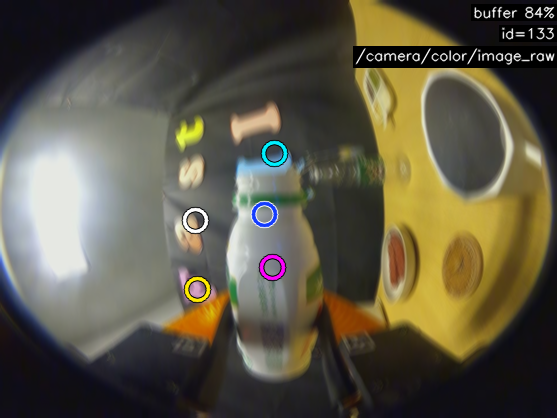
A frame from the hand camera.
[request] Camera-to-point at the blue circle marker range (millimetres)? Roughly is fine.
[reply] ~85 mm
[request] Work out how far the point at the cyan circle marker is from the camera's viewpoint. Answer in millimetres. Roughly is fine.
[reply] ~821 mm
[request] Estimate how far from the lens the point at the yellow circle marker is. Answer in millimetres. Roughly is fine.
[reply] ~1077 mm
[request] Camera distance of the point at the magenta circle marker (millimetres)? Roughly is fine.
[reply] ~80 mm
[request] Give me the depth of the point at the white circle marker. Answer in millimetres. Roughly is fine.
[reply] ~1034 mm
